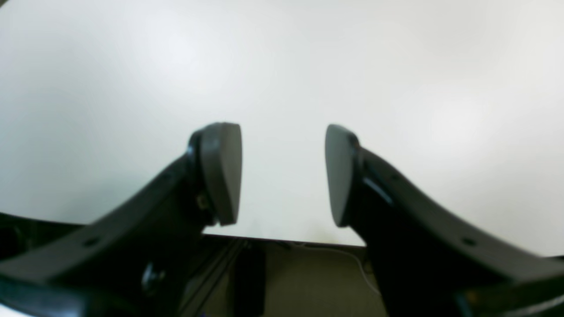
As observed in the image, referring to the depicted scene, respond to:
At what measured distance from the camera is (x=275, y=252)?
88.9cm

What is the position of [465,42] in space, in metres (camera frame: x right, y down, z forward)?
(0.158, -0.101, 0.207)

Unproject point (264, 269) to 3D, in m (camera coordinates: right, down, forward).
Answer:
(-0.066, 0.403, 0.877)

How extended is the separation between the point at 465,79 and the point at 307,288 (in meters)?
0.866

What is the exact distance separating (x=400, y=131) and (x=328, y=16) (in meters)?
0.117

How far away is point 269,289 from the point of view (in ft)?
2.891

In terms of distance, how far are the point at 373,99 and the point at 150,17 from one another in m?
0.204

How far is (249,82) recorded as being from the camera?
20.5 cm

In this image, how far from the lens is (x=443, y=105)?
204 mm

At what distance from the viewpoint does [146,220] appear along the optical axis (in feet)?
0.206

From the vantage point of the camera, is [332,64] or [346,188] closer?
[346,188]

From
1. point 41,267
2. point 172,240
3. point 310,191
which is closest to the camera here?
point 41,267

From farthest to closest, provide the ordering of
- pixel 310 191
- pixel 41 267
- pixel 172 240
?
pixel 310 191
pixel 172 240
pixel 41 267

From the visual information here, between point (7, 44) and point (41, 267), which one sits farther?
point (7, 44)

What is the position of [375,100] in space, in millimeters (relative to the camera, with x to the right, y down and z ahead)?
(79, -50, 204)

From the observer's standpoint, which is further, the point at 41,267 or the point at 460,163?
the point at 460,163

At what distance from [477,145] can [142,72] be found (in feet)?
0.955

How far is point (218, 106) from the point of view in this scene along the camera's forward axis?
204 millimetres

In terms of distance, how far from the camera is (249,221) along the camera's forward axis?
0.199 m

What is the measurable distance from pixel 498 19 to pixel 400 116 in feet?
0.411

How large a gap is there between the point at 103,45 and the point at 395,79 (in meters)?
0.252

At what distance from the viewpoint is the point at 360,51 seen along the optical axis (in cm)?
20.6

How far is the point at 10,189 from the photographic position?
0.200 meters
